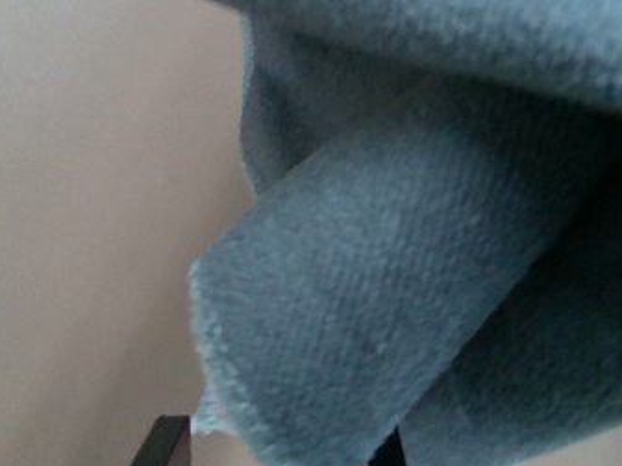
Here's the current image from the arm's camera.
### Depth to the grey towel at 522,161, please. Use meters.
Approximately 0.119 meters.

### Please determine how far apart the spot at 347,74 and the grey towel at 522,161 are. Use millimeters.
Around 42 millimeters, point to point.

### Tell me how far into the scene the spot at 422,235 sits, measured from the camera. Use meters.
I'd say 0.120 meters.

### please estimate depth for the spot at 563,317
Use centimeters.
I'd say 13.3 centimeters.

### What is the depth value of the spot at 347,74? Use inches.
I'd say 5.6 inches.

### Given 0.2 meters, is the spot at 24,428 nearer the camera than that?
No

